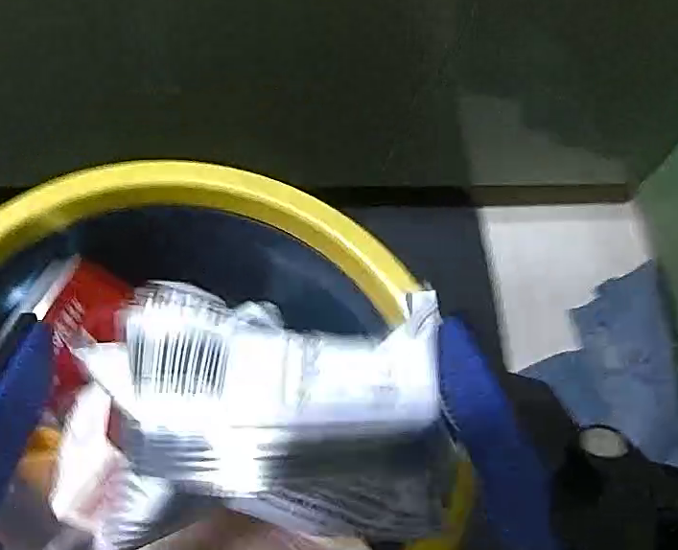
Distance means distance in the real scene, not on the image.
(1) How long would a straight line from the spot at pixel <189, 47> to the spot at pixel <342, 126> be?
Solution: 26.3 cm
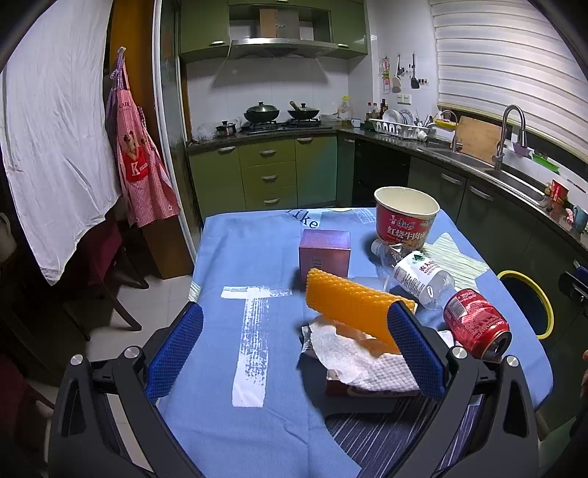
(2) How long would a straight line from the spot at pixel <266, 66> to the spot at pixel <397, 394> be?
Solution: 246.7 cm
